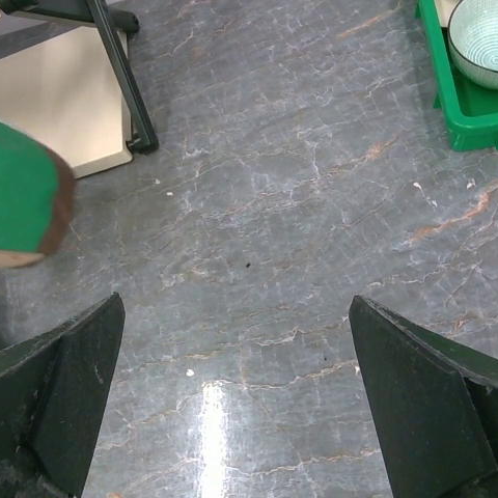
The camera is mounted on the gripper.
Prompt: quick check: gripper to the left of the tray seen at column 483, row 118?
Options: Yes | No
Response: Yes

Prompt: Would moving the gripper ahead by 40 centimetres leave its fingertips short of the tray seen at column 483, row 118?
Options: No | Yes
Response: No

